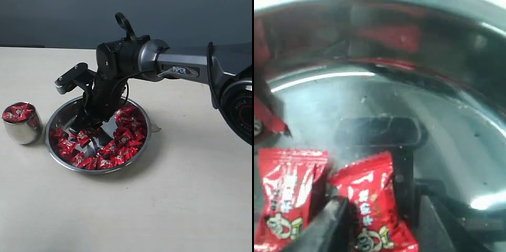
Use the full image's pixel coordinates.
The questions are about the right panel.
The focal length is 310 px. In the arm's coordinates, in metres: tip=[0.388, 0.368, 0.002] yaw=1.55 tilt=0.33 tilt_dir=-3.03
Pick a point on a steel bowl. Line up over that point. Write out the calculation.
Steel bowl: pixel (500, 111)
Spot straight below the gripper: (386, 217)
Offset right in the picture ≈ 0.046 m
Offset up in the picture ≈ 0.042 m
Picture right, in the arm's axes = (cos(yaw), sin(yaw)) = (cos(1.55), sin(1.55)) = (0.021, 1.000)
Picture up, in the arm's axes = (-sin(yaw), cos(yaw)) = (-1.000, 0.021)
Move = offset right × picture right + offset up × picture up = 0.046 × (0.021, 1.000) + 0.042 × (-1.000, 0.021) = (-0.041, 0.047) m
New position = tip + move = (0.388, 0.368) + (-0.041, 0.047) = (0.347, 0.415) m
Length of the move = √((-0.041)² + 0.047²) = 0.062 m
Lined up before moving (within 0.02 m)? 0.062 ≥ 0.02, so no
